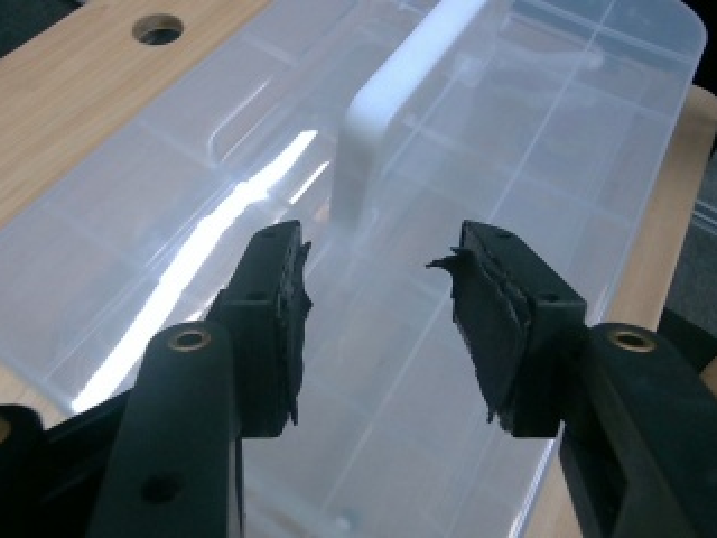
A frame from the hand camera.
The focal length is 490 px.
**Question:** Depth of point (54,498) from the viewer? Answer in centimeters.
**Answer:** 6.0 cm

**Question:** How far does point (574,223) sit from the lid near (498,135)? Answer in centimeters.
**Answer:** 10.3 cm

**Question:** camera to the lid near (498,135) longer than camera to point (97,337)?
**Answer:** Yes

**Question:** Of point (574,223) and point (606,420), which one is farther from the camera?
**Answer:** Point (574,223)

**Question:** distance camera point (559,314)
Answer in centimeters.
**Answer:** 7.8 cm

